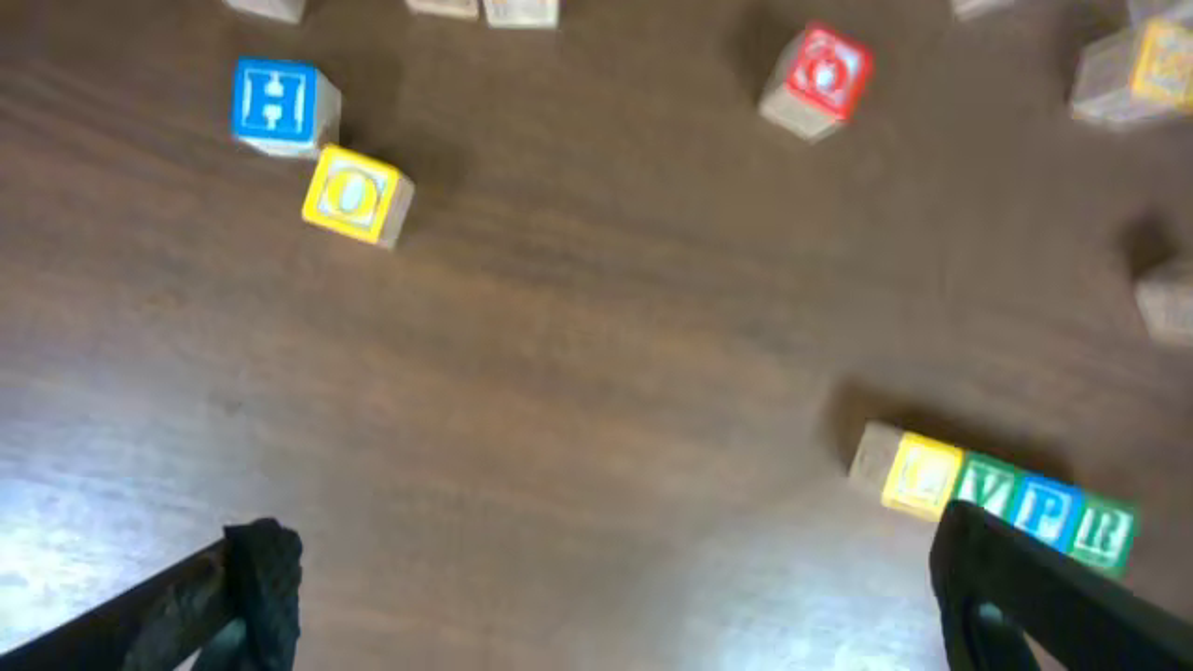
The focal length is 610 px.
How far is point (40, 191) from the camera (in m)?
0.256
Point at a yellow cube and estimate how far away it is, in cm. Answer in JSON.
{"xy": [356, 194], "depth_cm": 23.7}
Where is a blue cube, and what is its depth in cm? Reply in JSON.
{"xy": [284, 105], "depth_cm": 23.2}
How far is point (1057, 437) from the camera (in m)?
0.299
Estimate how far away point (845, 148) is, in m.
0.285
